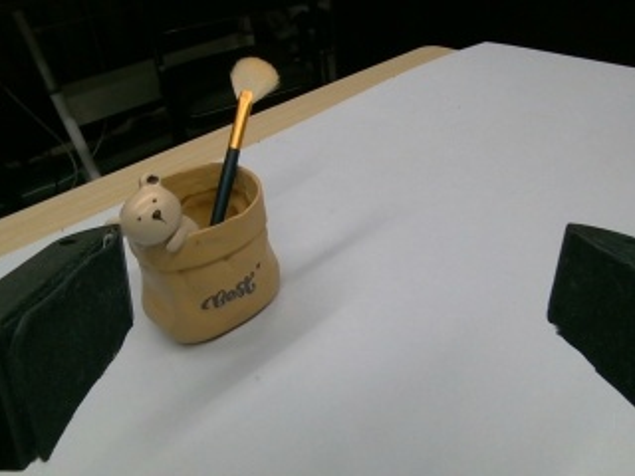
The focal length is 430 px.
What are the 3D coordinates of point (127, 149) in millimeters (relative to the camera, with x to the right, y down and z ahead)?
(-786, -366, 1767)

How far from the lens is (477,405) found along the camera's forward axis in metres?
0.209

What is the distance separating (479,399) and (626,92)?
42.0 centimetres

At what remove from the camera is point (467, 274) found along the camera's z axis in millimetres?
275

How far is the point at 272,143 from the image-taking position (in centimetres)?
42.4

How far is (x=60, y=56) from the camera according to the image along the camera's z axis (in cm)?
134.6

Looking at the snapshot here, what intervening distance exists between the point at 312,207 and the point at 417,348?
0.483ft

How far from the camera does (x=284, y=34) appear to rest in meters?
1.761

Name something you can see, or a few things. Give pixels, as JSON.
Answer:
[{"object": "makeup brush", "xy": [239, 119]}]

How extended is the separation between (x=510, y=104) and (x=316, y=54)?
89.3 centimetres

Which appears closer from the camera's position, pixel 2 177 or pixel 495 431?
pixel 495 431

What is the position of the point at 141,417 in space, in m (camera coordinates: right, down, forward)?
(-0.089, 0.091, 0.215)

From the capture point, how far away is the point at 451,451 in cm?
19.3

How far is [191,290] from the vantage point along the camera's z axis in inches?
8.74

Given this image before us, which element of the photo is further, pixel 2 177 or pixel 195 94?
pixel 2 177

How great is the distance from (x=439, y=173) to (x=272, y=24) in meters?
1.596

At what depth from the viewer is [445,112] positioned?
0.451m

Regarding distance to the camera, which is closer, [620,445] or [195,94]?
[620,445]
